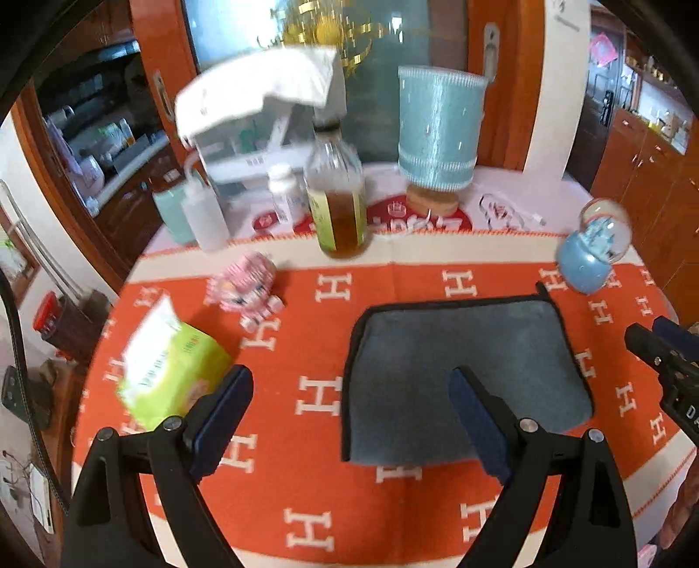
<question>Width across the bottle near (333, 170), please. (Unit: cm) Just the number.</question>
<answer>6.9</answer>
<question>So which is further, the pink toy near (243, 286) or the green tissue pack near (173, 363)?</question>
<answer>pink toy</answer>
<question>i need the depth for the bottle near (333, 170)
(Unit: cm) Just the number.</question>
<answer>28.8</answer>
